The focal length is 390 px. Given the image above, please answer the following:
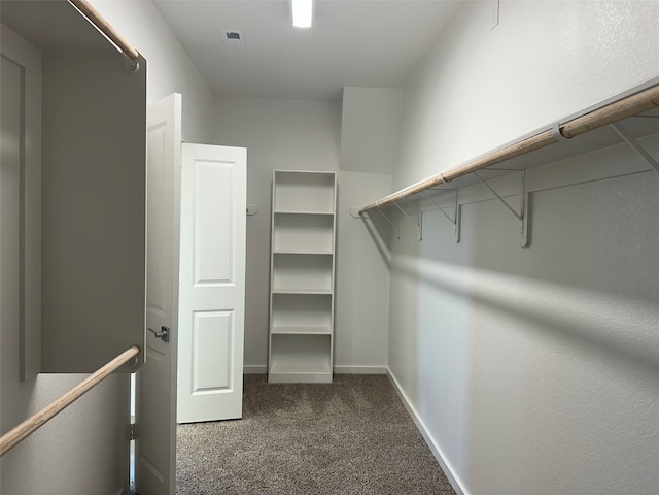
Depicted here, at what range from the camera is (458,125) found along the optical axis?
2.23m

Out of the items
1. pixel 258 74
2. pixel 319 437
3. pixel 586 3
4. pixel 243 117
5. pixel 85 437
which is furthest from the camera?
pixel 243 117

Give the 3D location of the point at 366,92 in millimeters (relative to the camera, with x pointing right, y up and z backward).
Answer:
(333, 1410, -3506)

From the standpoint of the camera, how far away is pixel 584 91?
120 centimetres

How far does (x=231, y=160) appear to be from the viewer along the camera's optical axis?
2.82 m

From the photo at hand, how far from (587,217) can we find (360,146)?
2.75 meters

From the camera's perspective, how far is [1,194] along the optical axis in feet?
2.90

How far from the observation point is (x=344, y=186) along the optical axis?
3898mm

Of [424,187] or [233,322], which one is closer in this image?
[424,187]

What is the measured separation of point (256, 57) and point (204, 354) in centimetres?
224

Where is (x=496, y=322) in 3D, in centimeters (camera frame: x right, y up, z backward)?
(74, -33, -171)

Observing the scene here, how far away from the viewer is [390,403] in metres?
3.19

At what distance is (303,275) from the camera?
3.89 meters

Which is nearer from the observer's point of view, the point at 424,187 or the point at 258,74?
the point at 424,187

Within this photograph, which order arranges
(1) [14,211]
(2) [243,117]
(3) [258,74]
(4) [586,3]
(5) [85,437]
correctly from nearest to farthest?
(1) [14,211], (4) [586,3], (5) [85,437], (3) [258,74], (2) [243,117]

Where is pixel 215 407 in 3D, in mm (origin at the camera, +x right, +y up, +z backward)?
(-838, -1179, -2836)

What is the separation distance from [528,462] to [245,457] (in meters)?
1.65

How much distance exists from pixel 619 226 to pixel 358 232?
2.90 m

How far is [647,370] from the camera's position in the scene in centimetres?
96

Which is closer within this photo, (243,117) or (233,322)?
(233,322)

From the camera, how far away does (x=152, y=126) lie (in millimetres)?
1910

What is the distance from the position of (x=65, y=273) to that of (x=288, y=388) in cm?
278

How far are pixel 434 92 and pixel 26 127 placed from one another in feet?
7.89
